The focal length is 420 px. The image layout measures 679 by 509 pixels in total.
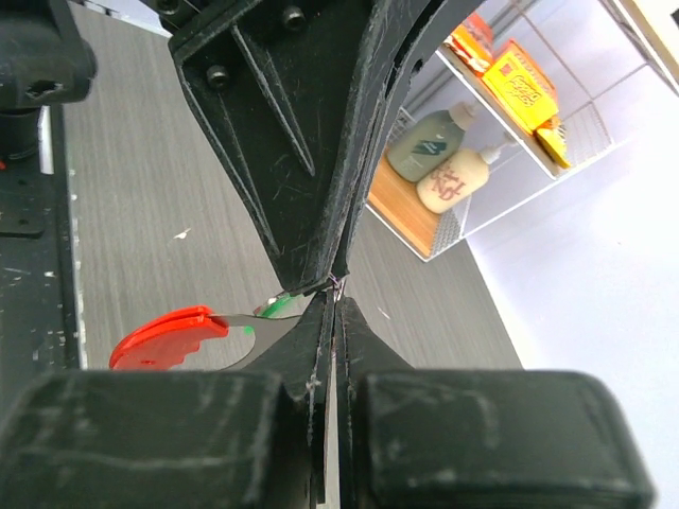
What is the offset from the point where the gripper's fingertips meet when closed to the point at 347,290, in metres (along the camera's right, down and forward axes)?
(0.011, 0.031, 0.413)

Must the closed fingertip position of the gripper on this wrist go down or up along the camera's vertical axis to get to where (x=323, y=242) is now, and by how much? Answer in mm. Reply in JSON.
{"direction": "up", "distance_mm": 21}

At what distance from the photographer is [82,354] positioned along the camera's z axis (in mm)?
332

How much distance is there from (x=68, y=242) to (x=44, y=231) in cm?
2.0

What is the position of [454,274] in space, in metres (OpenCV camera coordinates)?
(0.208, 0.037, 0.762)

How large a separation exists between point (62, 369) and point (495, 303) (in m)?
0.715

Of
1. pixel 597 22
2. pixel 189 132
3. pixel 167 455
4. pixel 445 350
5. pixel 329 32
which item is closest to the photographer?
pixel 167 455

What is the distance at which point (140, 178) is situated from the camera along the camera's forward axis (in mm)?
442

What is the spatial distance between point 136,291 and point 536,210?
0.690 metres

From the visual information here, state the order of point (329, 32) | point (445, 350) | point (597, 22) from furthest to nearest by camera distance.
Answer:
point (597, 22) > point (445, 350) > point (329, 32)

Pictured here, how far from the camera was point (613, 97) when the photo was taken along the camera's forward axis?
26.94 inches

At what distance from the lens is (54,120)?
1.352 feet

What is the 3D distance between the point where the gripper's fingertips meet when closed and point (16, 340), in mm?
291

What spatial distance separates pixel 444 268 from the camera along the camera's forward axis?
0.746 metres

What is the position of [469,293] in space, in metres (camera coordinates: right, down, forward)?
(0.237, 0.072, 0.764)

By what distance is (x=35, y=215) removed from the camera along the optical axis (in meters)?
0.352

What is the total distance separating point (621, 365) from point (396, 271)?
0.399 metres

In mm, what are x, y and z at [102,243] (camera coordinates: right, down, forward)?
(-223, -10, 384)

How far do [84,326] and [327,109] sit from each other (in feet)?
1.055

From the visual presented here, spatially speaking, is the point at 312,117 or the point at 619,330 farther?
the point at 619,330

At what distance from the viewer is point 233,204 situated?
50.8 cm

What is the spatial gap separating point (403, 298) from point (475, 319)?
183mm

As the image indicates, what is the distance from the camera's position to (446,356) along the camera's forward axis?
0.630m

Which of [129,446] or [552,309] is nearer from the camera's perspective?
[129,446]

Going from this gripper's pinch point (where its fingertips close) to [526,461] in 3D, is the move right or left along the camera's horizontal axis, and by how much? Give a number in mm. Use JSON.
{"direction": "right", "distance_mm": 16}

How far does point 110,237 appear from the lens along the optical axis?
0.392 m

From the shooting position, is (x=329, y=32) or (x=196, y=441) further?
(x=329, y=32)
